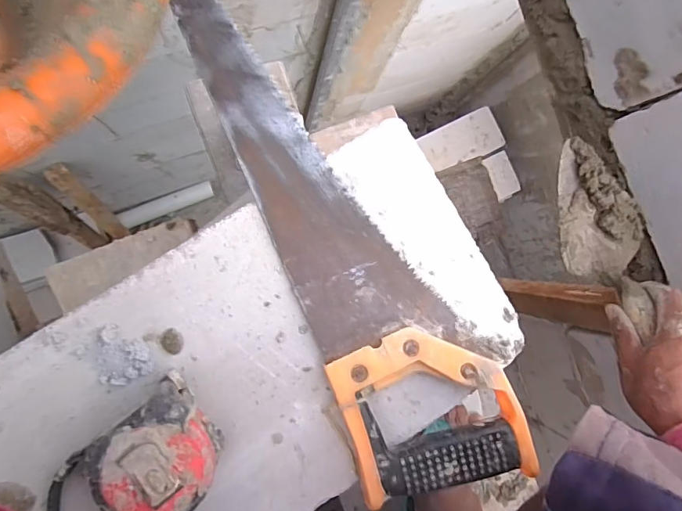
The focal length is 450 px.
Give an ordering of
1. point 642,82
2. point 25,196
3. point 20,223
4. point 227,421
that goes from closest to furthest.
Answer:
point 227,421 < point 642,82 < point 25,196 < point 20,223

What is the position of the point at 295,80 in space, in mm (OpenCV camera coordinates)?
(-146, -567, 1475)

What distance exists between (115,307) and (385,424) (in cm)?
19.0

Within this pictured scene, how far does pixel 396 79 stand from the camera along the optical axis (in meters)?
2.131

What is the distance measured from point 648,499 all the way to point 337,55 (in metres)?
1.274

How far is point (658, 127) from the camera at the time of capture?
45.3cm

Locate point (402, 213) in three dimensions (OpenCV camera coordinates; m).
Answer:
(0.043, -0.029, 0.314)

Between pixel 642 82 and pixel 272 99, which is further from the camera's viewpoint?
pixel 642 82

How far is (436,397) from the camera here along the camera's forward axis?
0.315m

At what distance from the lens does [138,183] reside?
184.7cm

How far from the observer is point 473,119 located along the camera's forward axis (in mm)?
2040

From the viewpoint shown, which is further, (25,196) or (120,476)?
(25,196)

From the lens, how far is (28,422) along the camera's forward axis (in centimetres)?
26.1

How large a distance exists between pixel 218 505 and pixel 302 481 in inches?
2.16

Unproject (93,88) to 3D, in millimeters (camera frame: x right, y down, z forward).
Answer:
(-74, -49, 136)

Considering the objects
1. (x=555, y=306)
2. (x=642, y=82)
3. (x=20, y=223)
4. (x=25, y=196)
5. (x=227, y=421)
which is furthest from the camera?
(x=20, y=223)

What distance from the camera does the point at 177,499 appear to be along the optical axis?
245mm

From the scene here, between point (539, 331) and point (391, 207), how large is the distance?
0.618m

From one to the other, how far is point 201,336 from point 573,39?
0.515m

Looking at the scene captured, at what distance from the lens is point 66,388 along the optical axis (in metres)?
0.265

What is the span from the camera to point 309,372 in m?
0.298

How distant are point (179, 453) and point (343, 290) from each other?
0.443ft

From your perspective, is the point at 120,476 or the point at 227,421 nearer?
the point at 120,476
